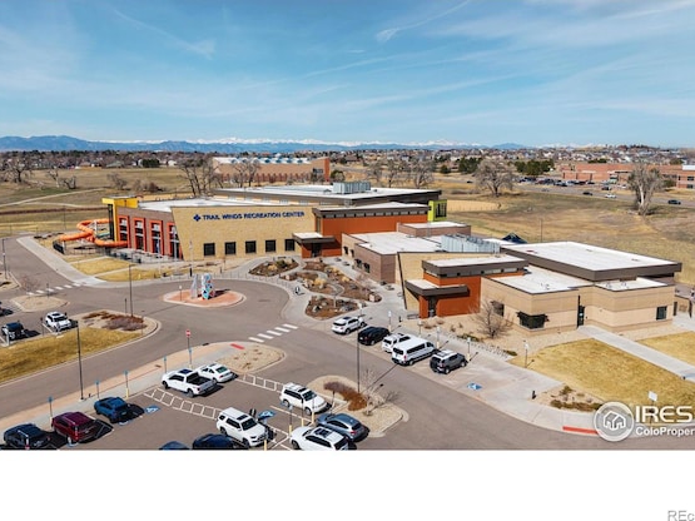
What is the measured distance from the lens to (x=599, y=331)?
50560 mm

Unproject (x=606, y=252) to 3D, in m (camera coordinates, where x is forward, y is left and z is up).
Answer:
(64.23, -30.93, 0.96)

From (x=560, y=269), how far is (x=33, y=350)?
51563mm

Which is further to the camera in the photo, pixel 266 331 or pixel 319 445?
pixel 266 331

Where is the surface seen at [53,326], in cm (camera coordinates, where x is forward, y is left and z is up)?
(5171, 2832, -633)

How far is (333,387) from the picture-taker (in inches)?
1517

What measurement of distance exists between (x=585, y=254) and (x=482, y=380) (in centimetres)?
3042

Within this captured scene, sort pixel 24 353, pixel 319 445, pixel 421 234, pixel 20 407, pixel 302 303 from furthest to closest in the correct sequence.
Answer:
1. pixel 421 234
2. pixel 302 303
3. pixel 24 353
4. pixel 20 407
5. pixel 319 445

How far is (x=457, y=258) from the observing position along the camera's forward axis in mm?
59828

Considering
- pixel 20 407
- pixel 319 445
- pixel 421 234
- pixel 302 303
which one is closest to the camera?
pixel 319 445

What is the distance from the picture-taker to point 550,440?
1225 inches

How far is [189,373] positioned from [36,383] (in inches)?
462

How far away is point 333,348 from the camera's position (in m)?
46.2

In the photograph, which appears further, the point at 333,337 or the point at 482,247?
the point at 482,247

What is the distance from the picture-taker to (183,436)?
31878mm

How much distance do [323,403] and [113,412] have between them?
43.1 ft

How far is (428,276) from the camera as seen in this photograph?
57323mm

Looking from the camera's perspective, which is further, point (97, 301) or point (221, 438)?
point (97, 301)

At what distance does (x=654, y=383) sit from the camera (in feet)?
128

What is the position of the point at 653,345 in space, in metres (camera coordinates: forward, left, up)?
(46.97, -26.66, -7.38)

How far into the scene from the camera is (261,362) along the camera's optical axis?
43272mm

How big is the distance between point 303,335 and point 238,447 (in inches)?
772

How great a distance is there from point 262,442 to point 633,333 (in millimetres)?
36915
